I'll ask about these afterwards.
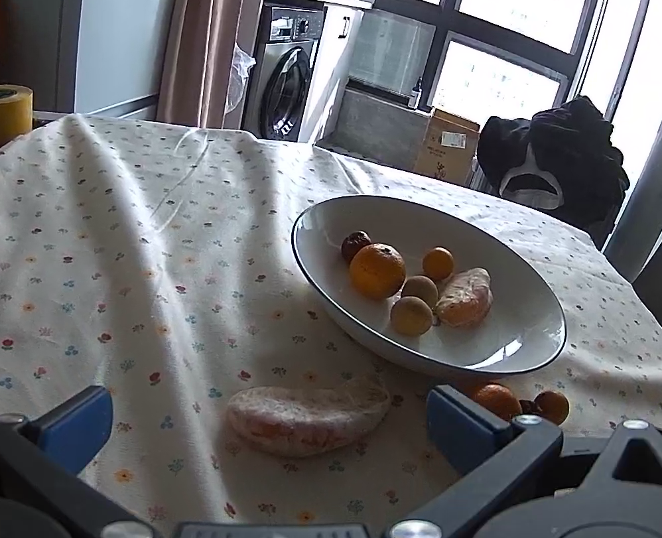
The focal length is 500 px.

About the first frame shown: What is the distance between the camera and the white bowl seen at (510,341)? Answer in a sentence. From the look of it, the white bowl seen at (510,341) is 13.1in from the camera.
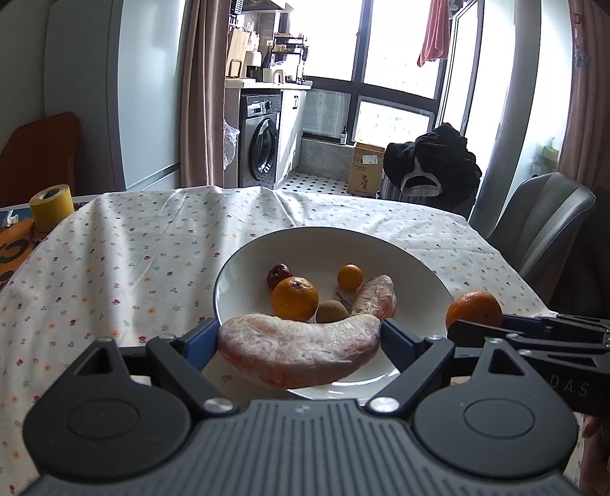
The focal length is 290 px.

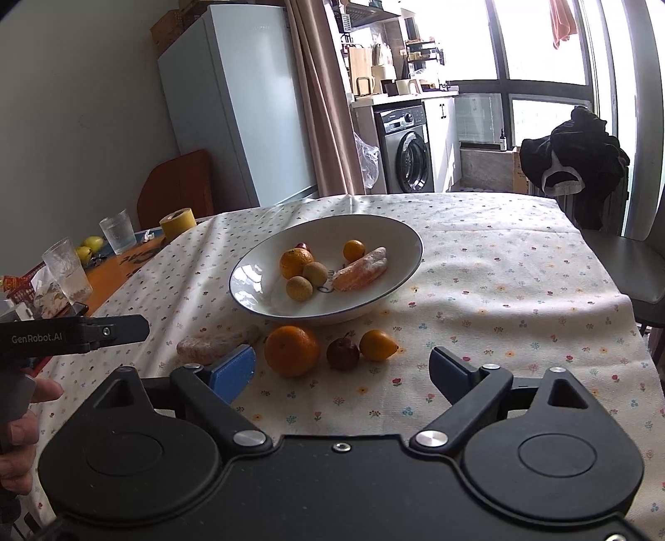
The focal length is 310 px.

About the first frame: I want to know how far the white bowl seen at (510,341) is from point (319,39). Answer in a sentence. The white bowl seen at (510,341) and point (319,39) sit about 80.0in from each other.
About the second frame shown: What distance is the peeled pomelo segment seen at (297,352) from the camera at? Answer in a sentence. The peeled pomelo segment seen at (297,352) has a depth from the camera of 4.6in.
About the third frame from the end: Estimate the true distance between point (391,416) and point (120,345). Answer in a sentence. In the real scene, point (391,416) and point (120,345) are separated by 6.0in, point to point.
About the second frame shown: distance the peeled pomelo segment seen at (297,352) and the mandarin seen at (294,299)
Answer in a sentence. A string stretched from the peeled pomelo segment seen at (297,352) to the mandarin seen at (294,299) would measure 4.1in.
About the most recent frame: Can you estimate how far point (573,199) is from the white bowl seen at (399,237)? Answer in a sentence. The 3D distance between the white bowl seen at (399,237) and point (573,199) comes to 38.7in.
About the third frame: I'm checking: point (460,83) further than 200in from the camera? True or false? false
